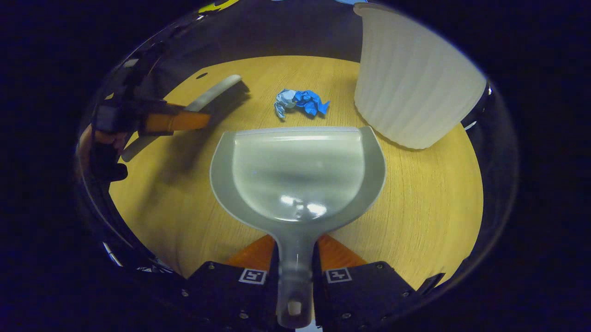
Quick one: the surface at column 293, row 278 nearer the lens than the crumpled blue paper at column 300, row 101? Yes
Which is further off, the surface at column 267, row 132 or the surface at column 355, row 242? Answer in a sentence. The surface at column 267, row 132 is the farther one.
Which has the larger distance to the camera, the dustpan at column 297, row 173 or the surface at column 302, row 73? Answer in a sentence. It would be the surface at column 302, row 73.
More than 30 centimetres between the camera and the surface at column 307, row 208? No
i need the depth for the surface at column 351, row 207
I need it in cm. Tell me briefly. About 15.1 centimetres from the camera.
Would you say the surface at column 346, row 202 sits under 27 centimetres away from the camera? Yes
